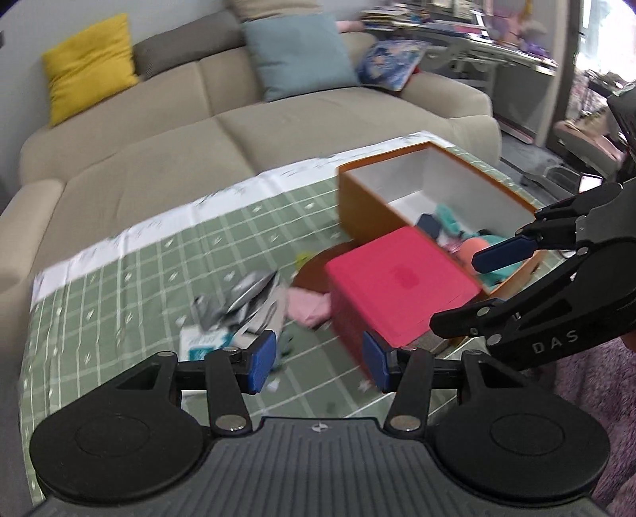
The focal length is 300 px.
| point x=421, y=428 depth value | 2 in. |
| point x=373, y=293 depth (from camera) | 10 in. |
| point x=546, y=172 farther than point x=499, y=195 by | 33 in. |
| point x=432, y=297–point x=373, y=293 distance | 2 in. |
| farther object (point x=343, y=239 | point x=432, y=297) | Point x=343, y=239. |
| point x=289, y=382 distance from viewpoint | 13 in. |
